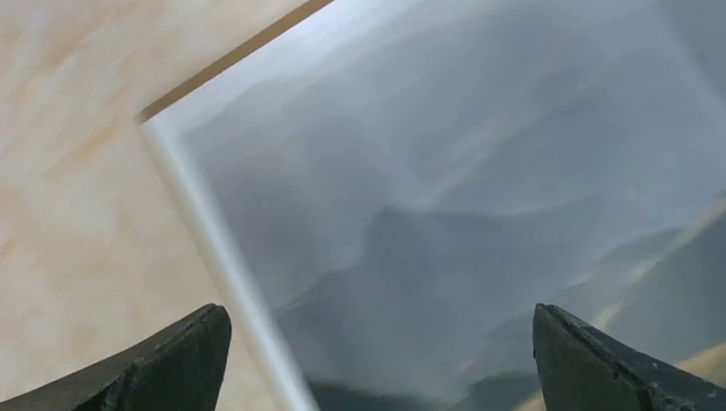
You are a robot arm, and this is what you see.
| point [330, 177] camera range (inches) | 10 |
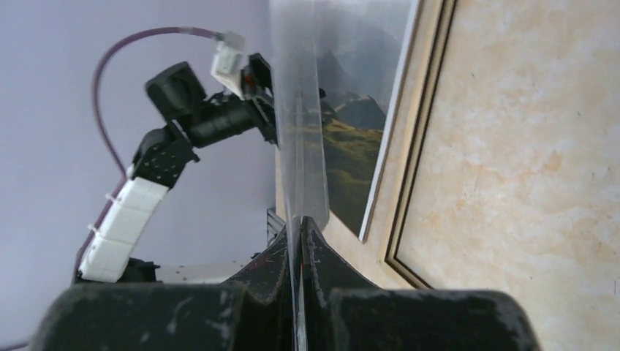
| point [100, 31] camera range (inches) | 27 |
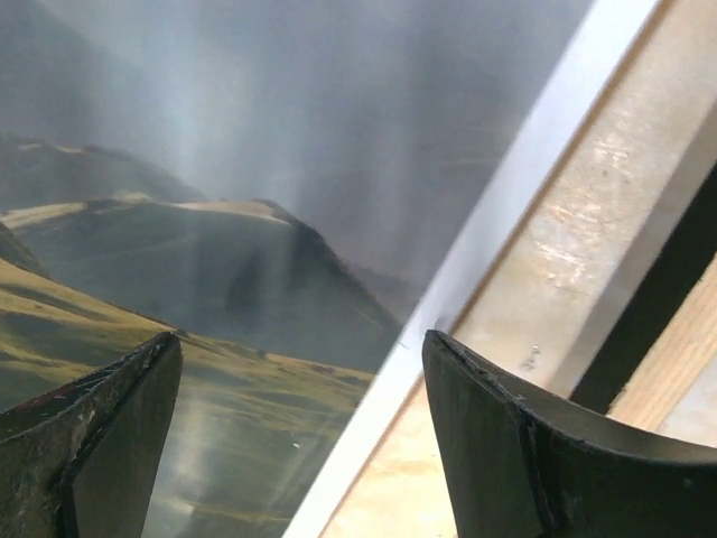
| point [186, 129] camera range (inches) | 6 |
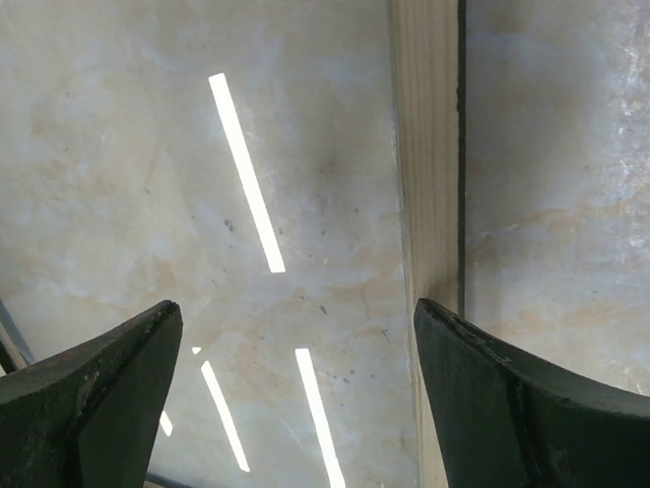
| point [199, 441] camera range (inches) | 12 |
